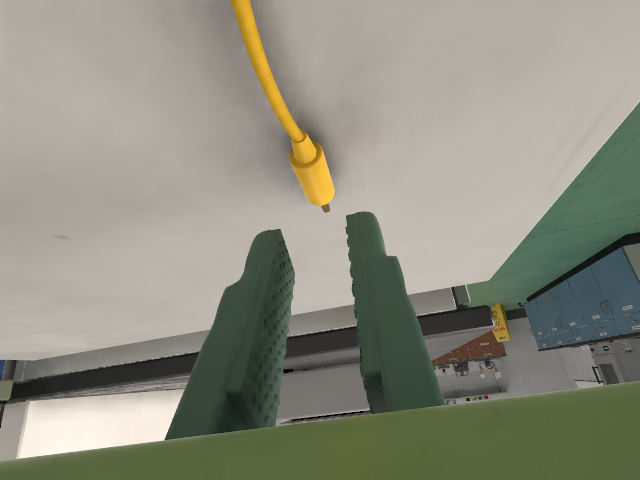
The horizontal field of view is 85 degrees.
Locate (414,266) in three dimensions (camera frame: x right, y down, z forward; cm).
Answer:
(8.4, 2.3, 30.7)

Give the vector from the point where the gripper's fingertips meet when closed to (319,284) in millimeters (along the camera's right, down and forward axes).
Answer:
(0, 46, 177)

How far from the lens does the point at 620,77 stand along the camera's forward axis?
4.76 inches

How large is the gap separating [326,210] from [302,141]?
54 millimetres

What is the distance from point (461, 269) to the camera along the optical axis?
1.108ft

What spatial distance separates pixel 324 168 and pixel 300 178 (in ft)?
0.033

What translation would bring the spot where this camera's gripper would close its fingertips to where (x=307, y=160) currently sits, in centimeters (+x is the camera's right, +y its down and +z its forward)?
(-0.4, -2.4, -2.1)

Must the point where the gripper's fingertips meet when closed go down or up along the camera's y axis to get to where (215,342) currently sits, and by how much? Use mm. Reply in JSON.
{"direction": "down", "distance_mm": 29}

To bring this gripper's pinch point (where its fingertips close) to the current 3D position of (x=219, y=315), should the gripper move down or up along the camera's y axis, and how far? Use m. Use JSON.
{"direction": "down", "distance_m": 0.025}

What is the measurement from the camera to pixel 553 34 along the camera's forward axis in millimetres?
101

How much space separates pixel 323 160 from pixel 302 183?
1.4cm

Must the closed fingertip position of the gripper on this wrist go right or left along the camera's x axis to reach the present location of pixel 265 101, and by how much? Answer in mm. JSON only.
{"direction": "left", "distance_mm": 17}

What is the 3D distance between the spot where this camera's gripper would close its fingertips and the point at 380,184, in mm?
43

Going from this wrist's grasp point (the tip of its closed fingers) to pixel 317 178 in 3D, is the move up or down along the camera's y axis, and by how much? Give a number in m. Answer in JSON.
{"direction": "up", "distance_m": 0.019}

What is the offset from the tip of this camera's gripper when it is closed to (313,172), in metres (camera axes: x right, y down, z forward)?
(-0.002, -0.020, -0.018)

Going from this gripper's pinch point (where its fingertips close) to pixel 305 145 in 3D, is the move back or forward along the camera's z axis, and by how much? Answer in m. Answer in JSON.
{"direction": "back", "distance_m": 0.027}

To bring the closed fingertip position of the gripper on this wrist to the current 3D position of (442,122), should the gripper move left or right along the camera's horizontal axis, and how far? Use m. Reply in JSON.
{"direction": "right", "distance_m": 0.046}

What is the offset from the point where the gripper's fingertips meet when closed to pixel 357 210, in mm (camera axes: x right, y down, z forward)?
(21, -11, 45)

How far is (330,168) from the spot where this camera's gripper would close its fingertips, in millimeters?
27

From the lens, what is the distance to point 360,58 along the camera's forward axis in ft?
0.329
